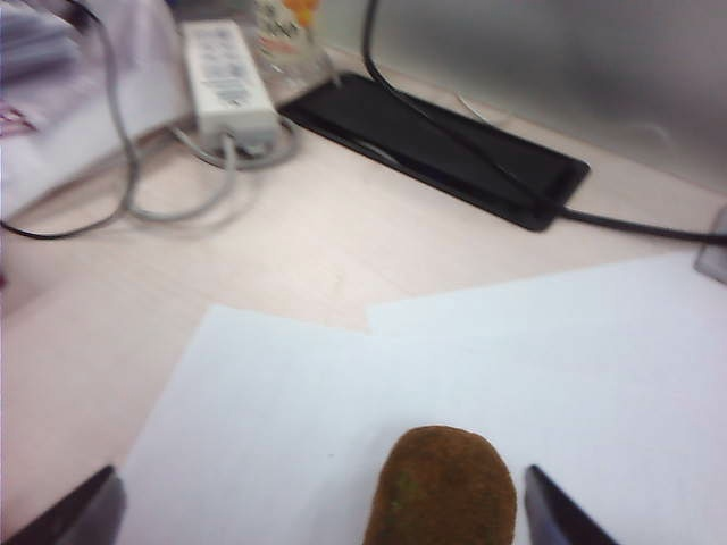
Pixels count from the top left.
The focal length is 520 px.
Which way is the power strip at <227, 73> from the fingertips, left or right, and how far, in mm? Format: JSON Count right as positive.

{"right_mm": -121}

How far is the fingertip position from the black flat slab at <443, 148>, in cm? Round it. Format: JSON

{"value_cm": 39}

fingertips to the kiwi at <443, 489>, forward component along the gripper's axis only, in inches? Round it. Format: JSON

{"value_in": 2}

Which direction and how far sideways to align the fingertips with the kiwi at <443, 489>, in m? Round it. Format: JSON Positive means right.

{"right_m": 0.03}

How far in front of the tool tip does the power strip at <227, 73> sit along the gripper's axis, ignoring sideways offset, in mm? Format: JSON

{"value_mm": 401}

